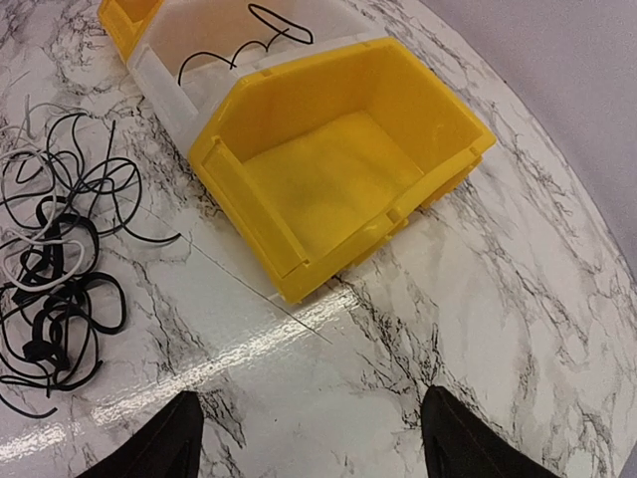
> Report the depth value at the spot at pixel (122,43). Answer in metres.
0.239 m
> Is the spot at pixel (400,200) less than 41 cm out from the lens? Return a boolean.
true
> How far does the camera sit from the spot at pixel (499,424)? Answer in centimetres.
21.1 cm
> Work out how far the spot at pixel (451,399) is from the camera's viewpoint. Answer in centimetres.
8.0 cm
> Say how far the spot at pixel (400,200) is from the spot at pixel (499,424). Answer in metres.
0.196 m
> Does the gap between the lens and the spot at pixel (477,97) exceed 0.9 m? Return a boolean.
false
